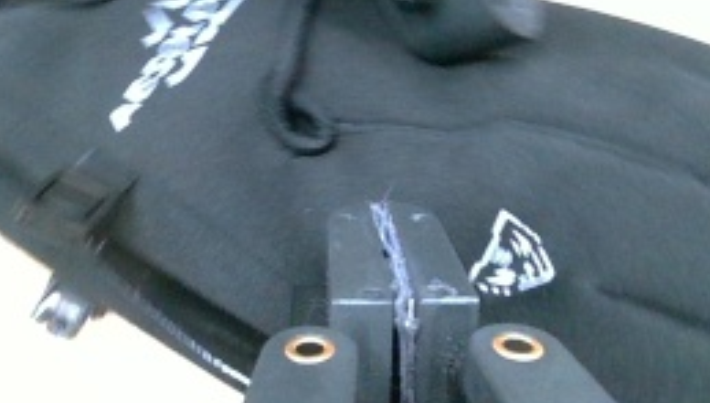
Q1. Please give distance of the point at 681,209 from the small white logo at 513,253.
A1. About 0.046m.

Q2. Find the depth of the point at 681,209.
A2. About 0.152m.

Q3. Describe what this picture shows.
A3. A dark gripper with its jaws nearly closed is in front of a black fabric item with white printed markings, a strap and a buckle-like piece, on a pale surface.

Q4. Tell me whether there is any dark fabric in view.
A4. Yes, there is.

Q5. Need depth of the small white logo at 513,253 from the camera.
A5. About 0.143m.

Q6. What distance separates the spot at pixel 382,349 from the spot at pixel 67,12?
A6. About 0.140m.

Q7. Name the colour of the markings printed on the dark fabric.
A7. White

